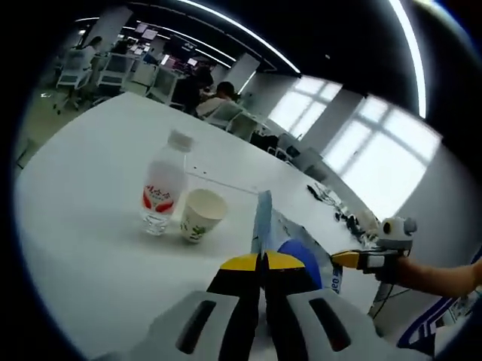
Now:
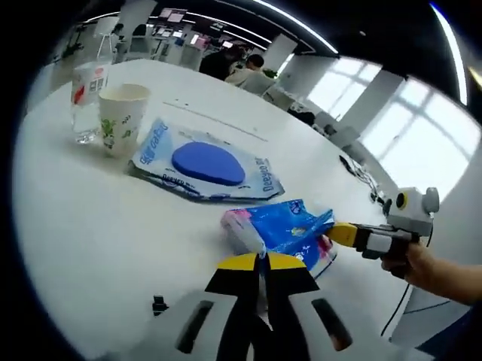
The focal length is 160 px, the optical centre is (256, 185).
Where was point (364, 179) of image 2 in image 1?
[329, 201]
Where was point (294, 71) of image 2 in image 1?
[255, 89]
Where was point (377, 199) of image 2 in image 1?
[341, 216]
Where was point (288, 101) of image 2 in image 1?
[251, 123]
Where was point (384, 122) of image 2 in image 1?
[343, 140]
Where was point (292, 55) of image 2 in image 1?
[254, 73]
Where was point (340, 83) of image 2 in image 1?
[300, 103]
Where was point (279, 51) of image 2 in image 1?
[242, 70]
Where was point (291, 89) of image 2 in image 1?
[253, 108]
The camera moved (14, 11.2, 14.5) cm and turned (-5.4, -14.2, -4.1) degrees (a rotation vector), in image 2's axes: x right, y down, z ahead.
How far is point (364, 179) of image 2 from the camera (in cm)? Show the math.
In image 1: (329, 201)
Lens distortion: too large to triangulate
Estimated depth ≈ 93.2 cm
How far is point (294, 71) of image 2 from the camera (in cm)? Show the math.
In image 1: (255, 89)
Lens distortion: too large to triangulate
Estimated depth ≈ 460.2 cm
